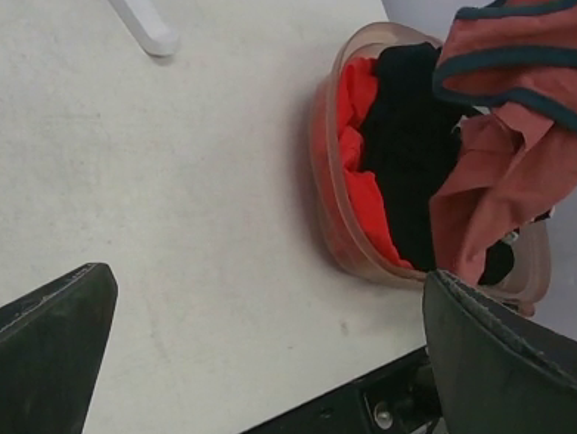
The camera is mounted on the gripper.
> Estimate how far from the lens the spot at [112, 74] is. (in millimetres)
561 mm
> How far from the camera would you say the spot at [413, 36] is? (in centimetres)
74.1 cm
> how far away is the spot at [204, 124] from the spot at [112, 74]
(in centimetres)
10.7 cm
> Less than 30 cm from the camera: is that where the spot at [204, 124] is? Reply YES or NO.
NO
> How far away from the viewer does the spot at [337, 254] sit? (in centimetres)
63.9 cm
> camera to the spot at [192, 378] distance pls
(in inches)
20.3 in
